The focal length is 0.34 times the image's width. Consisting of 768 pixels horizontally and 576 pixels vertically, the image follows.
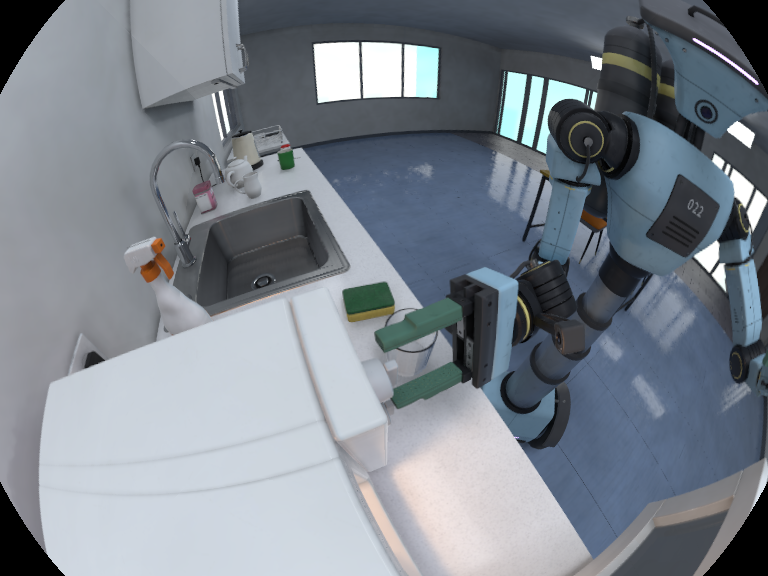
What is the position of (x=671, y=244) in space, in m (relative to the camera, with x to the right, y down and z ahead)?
(0.520, -0.079, 0.253)

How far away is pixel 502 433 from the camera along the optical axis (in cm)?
33.6

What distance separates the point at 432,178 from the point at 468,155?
5.418 feet

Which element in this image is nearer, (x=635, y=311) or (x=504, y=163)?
(x=635, y=311)

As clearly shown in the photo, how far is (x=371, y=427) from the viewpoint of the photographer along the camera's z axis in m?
0.12

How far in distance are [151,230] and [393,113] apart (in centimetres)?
588.1

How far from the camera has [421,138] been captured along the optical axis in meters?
5.11

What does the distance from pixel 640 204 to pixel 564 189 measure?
0.14 m

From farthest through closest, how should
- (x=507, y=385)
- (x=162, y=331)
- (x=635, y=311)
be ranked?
(x=635, y=311)
(x=507, y=385)
(x=162, y=331)

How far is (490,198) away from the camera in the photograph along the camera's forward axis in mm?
2915

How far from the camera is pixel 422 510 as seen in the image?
0.26 meters

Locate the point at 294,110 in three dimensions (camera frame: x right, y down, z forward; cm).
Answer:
(-177.0, -351.1, 408.0)

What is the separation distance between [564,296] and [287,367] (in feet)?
0.93

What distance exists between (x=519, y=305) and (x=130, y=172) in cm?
90.0

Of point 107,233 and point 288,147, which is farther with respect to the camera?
point 288,147

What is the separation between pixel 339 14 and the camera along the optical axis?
2.54 meters

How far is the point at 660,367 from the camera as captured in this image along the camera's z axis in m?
1.17

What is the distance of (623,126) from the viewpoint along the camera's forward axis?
0.22 meters

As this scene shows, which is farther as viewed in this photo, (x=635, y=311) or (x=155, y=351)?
(x=635, y=311)

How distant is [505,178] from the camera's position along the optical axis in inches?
137.21

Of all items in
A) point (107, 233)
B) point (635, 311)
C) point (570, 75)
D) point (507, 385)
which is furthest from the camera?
point (570, 75)

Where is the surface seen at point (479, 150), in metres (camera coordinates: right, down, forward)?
(1.982, -2.853, 4.609)

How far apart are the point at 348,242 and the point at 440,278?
4.343 feet
